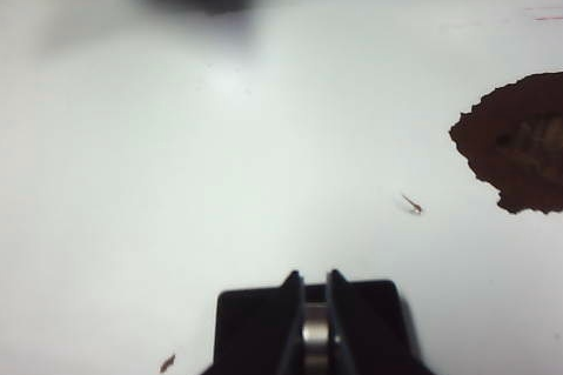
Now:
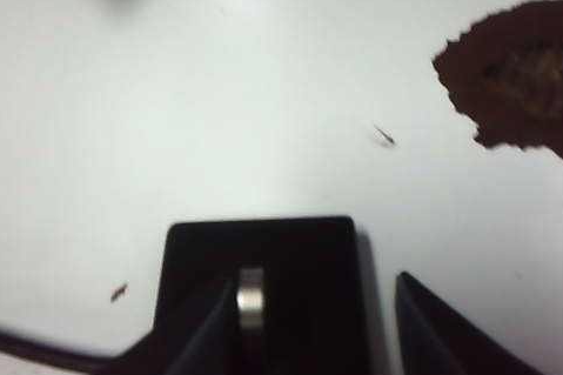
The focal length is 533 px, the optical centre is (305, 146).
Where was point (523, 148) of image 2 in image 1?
[545, 212]
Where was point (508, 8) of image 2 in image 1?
[513, 82]
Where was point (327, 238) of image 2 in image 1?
[372, 301]
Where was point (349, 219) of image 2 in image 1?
[392, 283]
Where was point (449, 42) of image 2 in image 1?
[462, 114]
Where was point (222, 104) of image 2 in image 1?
[254, 177]
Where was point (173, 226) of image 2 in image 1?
[222, 293]
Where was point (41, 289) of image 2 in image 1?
[89, 364]
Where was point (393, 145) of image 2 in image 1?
[420, 211]
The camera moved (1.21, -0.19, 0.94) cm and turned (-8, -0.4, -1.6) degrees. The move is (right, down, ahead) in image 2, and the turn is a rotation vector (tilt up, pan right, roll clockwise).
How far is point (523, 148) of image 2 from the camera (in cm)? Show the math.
In image 1: (545, 212)
Lens distortion: small
Corrected for the turn = (545, 212) rotated by (8, 0.4, 1.6) degrees = (547, 144)
Shift in x = 547 - 523 = 24 px
Pixels from centre = 547 - 305 = 242 px
Depth = (focal length * move right - pixels from centre * move ahead) / shift = (533 * 1.21 - 242 * 0.94) / 24 = (644.93 - 227.48) / 24 = 417.45 / 24 = 17.4 cm
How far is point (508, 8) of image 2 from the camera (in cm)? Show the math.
In image 1: (513, 82)
Lens distortion: small
Corrected for the turn = (513, 82) rotated by (8, 0.4, 1.6) degrees = (526, 11)
Shift in x = 526 - 508 = 18 px
Pixels from centre = 526 - 305 = 221 px
Depth = (focal length * move right - pixels from centre * move ahead) / shift = (533 * 1.21 - 221 * 0.94) / 18 = (644.93 - 207.74) / 18 = 437.19 / 18 = 24.3 cm
